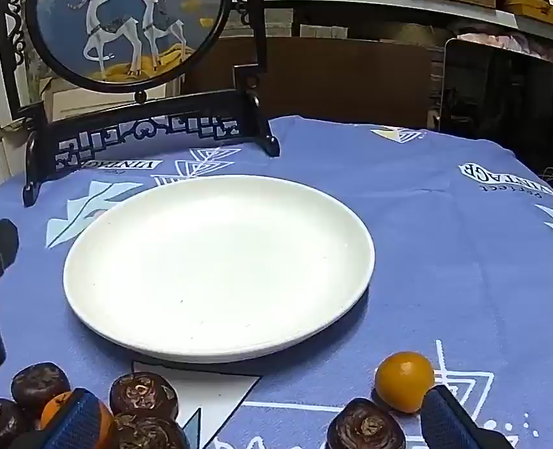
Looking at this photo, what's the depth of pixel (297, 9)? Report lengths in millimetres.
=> 1211 millimetres
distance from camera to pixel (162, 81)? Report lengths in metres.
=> 0.560 metres
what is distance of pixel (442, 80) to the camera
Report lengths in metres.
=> 1.078 metres
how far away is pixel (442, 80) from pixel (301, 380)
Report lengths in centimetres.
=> 111.2 centimetres
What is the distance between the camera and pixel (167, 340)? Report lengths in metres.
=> 0.260 metres
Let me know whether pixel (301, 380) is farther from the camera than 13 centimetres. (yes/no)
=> yes
